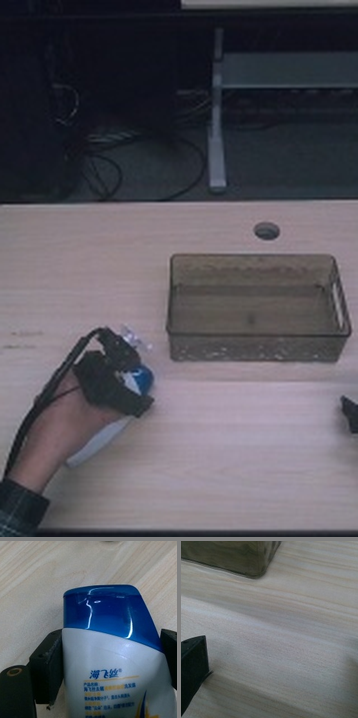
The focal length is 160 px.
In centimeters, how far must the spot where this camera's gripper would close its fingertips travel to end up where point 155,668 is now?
4.8

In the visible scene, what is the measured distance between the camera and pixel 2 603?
0.117m

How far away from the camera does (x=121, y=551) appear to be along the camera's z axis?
11.5 centimetres

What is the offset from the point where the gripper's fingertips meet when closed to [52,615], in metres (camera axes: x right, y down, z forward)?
(-0.043, -0.017, 0.001)

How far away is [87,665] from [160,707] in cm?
3.5

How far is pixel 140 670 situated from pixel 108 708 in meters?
0.023

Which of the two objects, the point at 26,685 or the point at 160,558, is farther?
the point at 160,558

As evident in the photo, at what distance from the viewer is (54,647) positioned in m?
0.072

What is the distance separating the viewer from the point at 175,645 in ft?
0.244

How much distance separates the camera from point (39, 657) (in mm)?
66

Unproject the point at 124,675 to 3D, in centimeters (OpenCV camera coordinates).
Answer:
(1.4, 1.9, 6.3)

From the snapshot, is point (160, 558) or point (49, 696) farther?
point (160, 558)

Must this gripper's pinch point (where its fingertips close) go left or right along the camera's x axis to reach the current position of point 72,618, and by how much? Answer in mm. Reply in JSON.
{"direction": "left", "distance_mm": 25}

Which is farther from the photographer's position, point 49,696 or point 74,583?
point 74,583

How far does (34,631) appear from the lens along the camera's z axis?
0.114 m

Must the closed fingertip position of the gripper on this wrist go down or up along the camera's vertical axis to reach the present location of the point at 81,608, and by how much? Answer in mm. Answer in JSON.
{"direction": "up", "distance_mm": 17}

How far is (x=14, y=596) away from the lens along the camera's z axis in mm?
117

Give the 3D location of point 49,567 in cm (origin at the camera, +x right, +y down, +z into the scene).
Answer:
(-2.8, -4.5, 11.8)

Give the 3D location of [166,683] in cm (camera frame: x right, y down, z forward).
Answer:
(3.5, 2.4, 6.9)

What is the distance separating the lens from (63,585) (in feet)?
0.379

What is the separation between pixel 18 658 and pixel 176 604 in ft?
0.381

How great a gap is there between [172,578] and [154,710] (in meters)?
0.090

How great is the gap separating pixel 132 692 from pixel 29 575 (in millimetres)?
103

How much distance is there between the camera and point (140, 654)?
0.067 meters

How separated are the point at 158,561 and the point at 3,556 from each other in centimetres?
11.4
